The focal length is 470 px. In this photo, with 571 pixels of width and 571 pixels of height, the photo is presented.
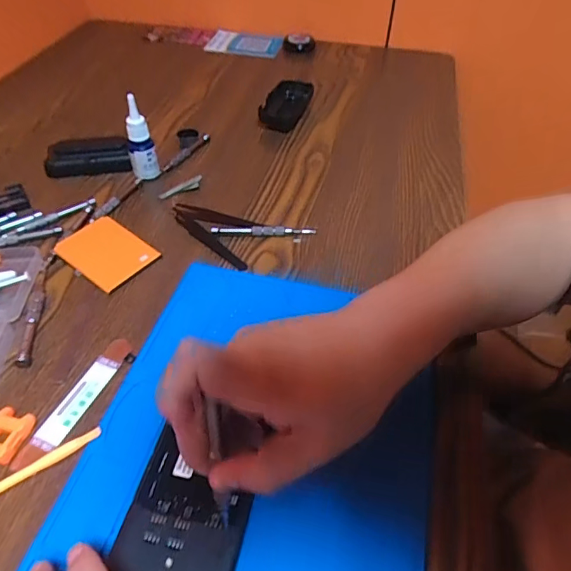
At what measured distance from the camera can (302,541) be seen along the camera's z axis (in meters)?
0.288

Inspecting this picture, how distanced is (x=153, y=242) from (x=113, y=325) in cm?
10.4

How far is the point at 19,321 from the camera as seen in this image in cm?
39.8

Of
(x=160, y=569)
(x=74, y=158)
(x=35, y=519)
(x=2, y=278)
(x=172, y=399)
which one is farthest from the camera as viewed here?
(x=74, y=158)

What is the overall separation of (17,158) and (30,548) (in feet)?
1.553

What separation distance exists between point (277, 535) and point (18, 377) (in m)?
0.231

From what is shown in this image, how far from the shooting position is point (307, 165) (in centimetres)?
58.3

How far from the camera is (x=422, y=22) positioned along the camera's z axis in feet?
2.472

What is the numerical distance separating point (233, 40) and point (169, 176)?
1.376 feet

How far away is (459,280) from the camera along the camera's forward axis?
1.019 feet

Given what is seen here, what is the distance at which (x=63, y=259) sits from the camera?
44.7 centimetres

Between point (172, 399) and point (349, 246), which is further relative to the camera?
point (349, 246)

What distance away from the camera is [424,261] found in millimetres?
332

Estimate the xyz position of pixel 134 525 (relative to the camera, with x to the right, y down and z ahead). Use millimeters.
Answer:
(-92, 146, 287)

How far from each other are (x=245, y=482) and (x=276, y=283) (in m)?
0.226

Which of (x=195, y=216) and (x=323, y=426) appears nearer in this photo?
(x=323, y=426)

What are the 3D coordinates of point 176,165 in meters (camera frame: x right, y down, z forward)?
(-0.133, -0.146, 0.575)

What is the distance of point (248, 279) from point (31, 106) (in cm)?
43.3

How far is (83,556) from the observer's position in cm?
24.0

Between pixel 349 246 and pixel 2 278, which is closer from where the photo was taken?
pixel 2 278

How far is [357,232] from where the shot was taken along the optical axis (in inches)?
19.83

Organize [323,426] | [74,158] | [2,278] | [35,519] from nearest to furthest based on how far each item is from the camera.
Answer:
[323,426]
[35,519]
[2,278]
[74,158]

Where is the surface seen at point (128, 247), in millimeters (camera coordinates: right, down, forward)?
(-154, -38, 463)
